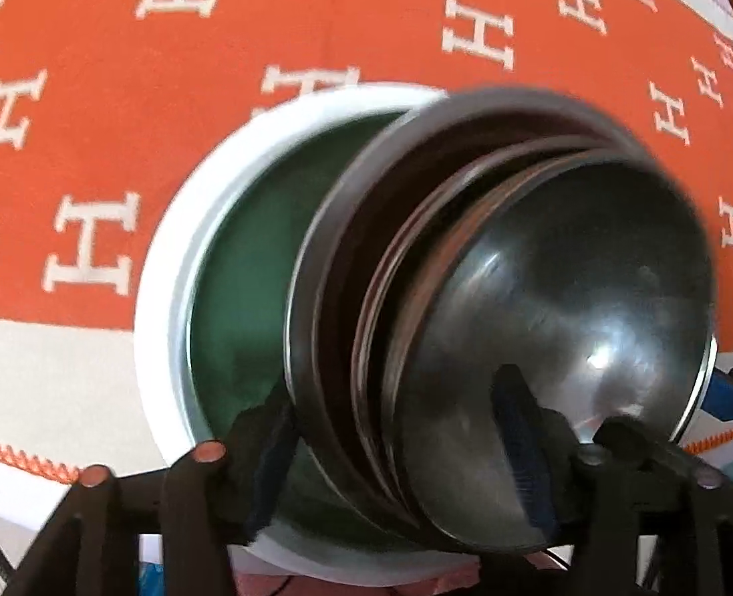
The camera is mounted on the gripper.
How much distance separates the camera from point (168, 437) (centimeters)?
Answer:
~13.5 cm
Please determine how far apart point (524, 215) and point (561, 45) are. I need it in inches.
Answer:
~7.3 in
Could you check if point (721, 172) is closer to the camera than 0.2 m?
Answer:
Nope
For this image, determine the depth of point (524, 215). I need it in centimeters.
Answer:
~11.4 cm
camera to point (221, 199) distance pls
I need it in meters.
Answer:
~0.135 m
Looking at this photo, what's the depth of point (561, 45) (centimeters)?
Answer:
~20.9 cm
